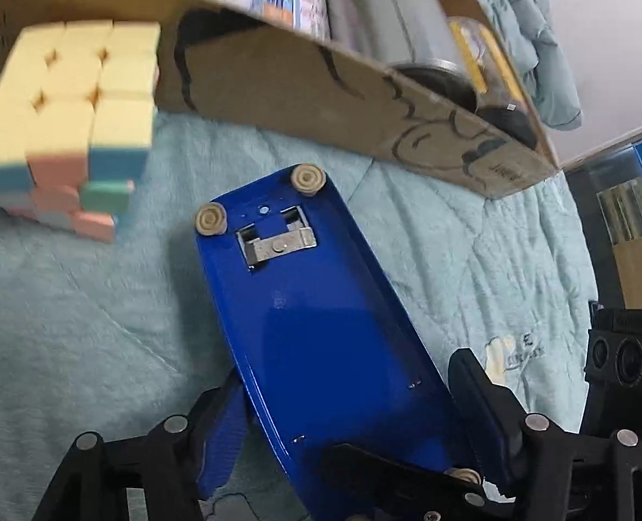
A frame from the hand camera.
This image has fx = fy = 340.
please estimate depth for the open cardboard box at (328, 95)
About 14.5 centimeters
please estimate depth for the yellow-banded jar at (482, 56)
About 19.3 centimeters
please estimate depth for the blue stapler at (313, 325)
About 11.3 centimeters
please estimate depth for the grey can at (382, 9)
About 14.7 centimeters
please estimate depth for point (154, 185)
About 13.1 centimeters
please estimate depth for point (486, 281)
About 25.0 centimeters
